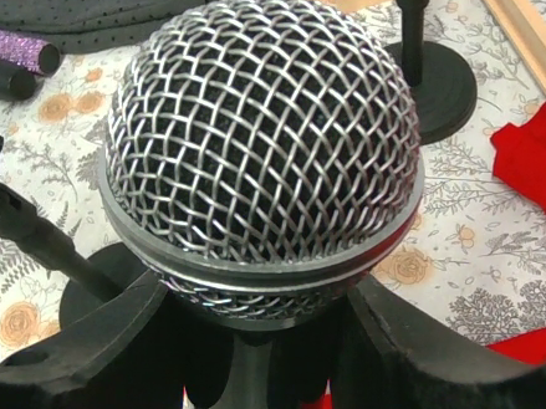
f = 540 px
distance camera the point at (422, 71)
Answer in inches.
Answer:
The point at (422, 71) sits about 18.0 inches away.
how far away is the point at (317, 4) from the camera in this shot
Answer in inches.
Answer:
Around 3.4 inches.
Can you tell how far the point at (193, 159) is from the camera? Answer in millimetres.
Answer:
The camera is 76 millimetres from the point at (193, 159).
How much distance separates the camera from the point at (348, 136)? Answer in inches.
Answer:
It's roughly 3.0 inches from the lens.
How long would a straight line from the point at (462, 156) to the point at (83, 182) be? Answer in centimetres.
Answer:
34.7 centimetres
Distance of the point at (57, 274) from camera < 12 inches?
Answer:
No.
